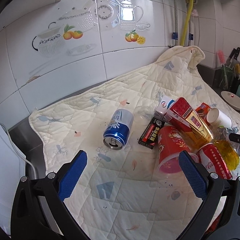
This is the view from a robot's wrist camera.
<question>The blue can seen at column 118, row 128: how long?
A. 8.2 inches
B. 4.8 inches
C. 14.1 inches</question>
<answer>B. 4.8 inches</answer>
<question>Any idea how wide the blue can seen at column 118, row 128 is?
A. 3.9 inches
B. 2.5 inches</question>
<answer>B. 2.5 inches</answer>
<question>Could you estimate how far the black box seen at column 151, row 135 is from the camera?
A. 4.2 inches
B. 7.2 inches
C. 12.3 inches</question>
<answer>C. 12.3 inches</answer>
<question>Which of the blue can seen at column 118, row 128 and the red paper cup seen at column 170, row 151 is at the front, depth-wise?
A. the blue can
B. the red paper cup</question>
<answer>B. the red paper cup</answer>
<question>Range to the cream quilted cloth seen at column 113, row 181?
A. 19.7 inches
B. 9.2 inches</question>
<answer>B. 9.2 inches</answer>
